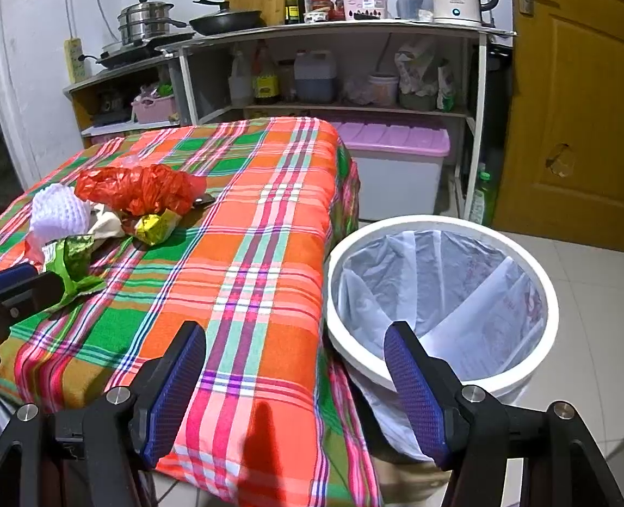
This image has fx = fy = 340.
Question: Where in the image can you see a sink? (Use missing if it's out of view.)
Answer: missing

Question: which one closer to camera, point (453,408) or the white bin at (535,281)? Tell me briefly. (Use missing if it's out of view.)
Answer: Going with point (453,408).

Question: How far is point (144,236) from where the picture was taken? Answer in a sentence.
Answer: It's roughly 28.7 cm from the lens.

